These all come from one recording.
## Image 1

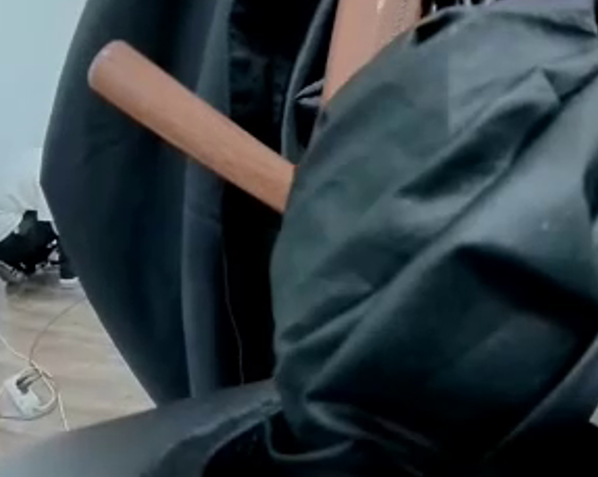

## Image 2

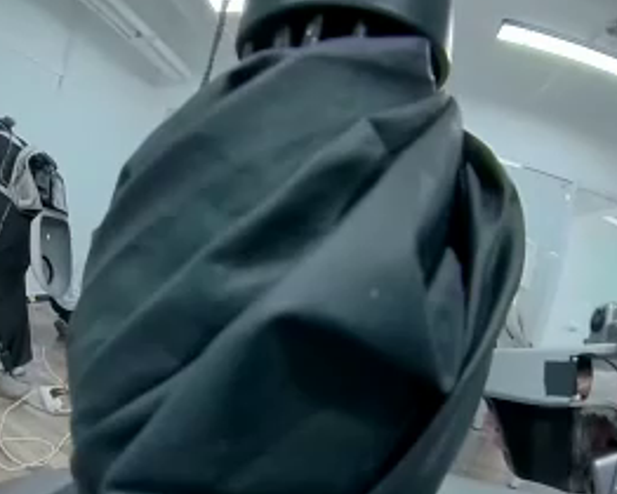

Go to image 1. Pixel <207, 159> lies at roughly 11.6 centimetres from the camera.
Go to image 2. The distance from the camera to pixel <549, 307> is 341.0 centimetres.
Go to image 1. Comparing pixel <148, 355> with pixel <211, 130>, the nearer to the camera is pixel <211, 130>.
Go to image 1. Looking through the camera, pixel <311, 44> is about 15.8 centimetres away.
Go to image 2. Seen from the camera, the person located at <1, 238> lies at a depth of 135.9 centimetres.
